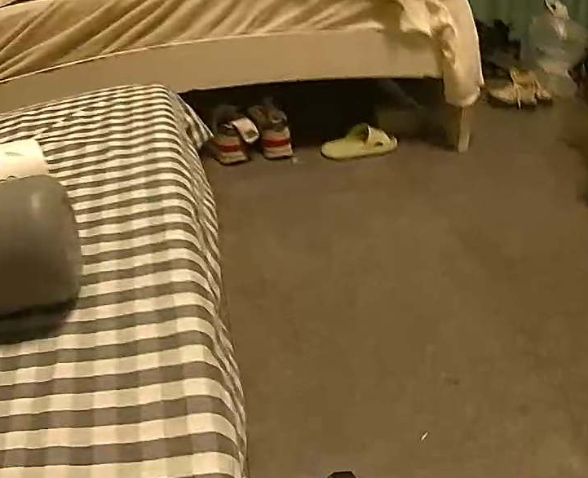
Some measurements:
Q: How far away from the viewer does the point at column 99, row 43 sit?
A: 1.150 m
Q: How far does the point at column 148, row 32 lie from the point of view of this shot?
A: 1.173 m
Q: How far would I have to move to get from the point at column 313, row 358 to the point at column 433, row 210 in a straight line?
A: 0.602 m
Q: need distance the point at column 319, row 336 to the point at column 550, row 463
A: 0.485 m
Q: Which one is closer to the lens, the point at column 550, row 463 or the point at column 433, row 210, in this image?
A: the point at column 550, row 463
